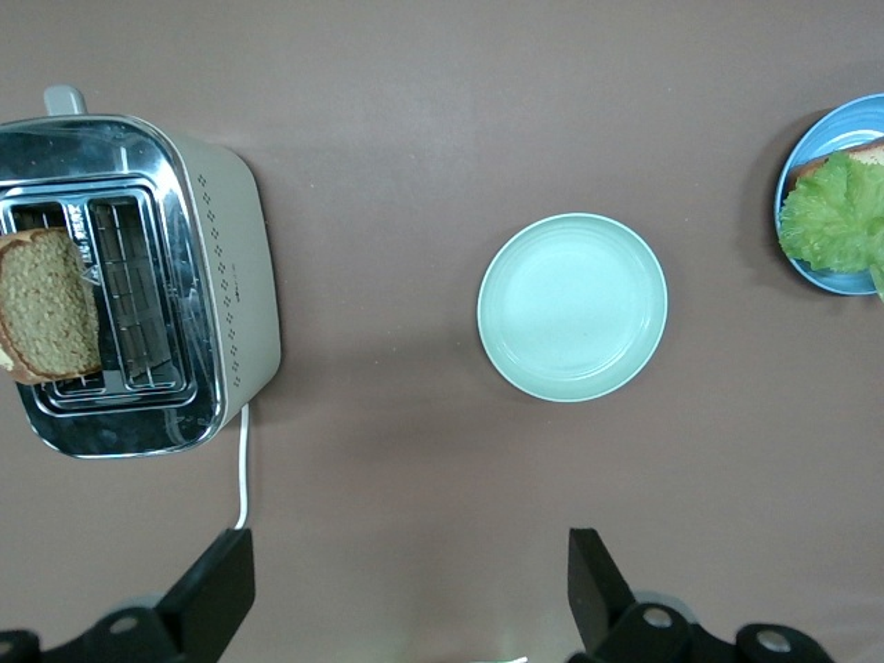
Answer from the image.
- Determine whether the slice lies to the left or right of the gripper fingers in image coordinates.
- left
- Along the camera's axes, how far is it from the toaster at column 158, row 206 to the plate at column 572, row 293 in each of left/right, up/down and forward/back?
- right 334 mm, then down 44 mm, then forward 200 mm
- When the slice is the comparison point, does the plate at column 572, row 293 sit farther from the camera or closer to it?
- farther
